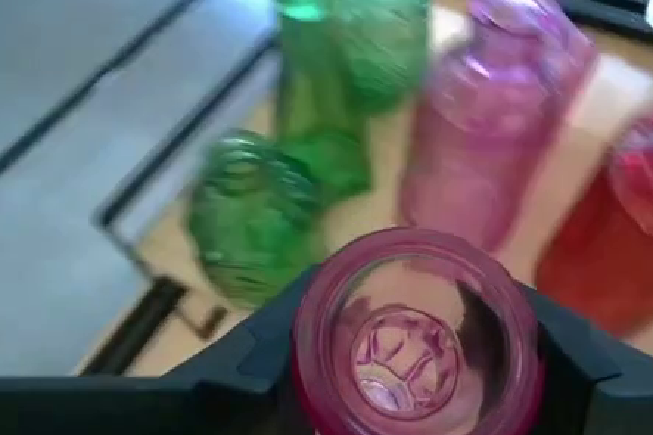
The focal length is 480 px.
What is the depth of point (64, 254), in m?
1.357
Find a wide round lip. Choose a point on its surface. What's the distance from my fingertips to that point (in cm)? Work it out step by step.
Where the fingertips would meet: at (396, 282), depth ≈ 11.0 cm
Wide round lip: at (398, 241), depth ≈ 7.8 cm
Ahead = object depth - fingertip depth = 7.8 - 11.0 = -3.2 cm
Right of the fingertips ≈ -0.2 cm
Down from the fingertips ≈ -1.2 cm
Distance = √(ahead² + right² + down²) = √((-3.2)² + (-0.2)² + (-1.2)²) = 3.4 cm
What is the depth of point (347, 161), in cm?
24.8
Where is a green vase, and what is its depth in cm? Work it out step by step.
Pixel: (254, 217)
Edge pixels: (198, 255), (307, 172)
Size in the image = √((307 - 198)² + (255 - 172)²) = 137 px
Physical size ≈ 6.0 cm
Depth = focal length · physical size / size in the image = 480 · 6.0 / 137 = 21.0 cm
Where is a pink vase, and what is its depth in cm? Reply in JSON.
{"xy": [503, 84], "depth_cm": 17.2}
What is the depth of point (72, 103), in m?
1.698
